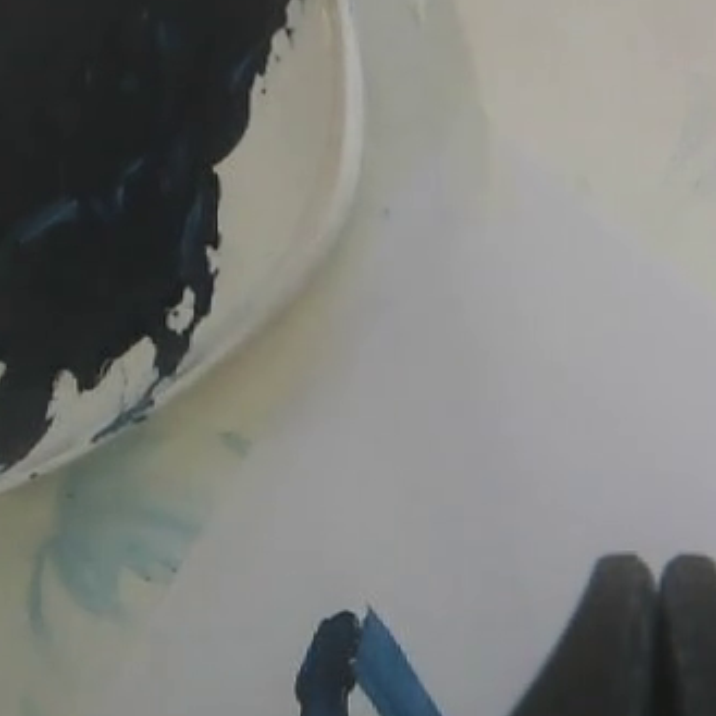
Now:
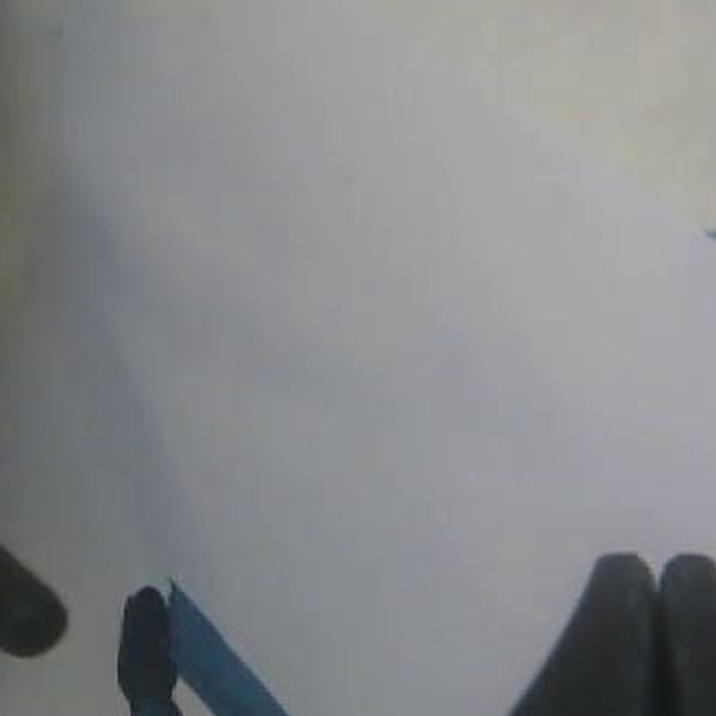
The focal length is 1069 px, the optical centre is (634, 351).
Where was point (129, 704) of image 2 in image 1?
[301, 705]
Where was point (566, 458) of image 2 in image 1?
[713, 533]
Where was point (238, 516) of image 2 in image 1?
[442, 559]
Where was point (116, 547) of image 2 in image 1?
[326, 578]
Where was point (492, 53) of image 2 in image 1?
[709, 271]
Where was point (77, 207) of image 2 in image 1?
[367, 327]
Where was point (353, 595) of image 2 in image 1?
[525, 624]
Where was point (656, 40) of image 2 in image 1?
out of view
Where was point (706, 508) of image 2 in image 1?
out of view
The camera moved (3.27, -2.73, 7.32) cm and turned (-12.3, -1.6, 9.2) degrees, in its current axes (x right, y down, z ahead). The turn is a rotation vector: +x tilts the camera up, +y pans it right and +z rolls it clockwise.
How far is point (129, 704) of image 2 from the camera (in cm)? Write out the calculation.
Same point in image 1: (301, 705)
Lens distortion: small
With the camera's turn undone = (301, 705) rotated by (12.3, 1.6, -9.2) degrees = (389, 506)
Parallax in x = 389 - 129 = 260 px
Pixels from centre = 389 - 634 = -245 px
Depth = (focal length * move right - pixels from centre * move ahead) / parallax = (1069 * 3.27 - (-245) * 7.32) / 260 = (3495.63 - (-1793.4)) / 260 = 5289.03 / 260 = 20.3 cm
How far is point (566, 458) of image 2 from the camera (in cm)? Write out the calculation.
Same point in image 1: (713, 533)
Lens distortion: small
With the camera's turn undone = (713, 533) rotated by (12.3, 1.6, -9.2) degrees = (751, 286)
Parallax in x = 751 - 566 = 185 px
Pixels from centre = 751 - 634 = 117 px
Depth = (focal length * move right - pixels from centre * move ahead) / parallax = (1069 * 3.27 - 117 * 7.32) / 185 = (3495.63 - 856.44) / 185 = 2639.19 / 185 = 14.3 cm
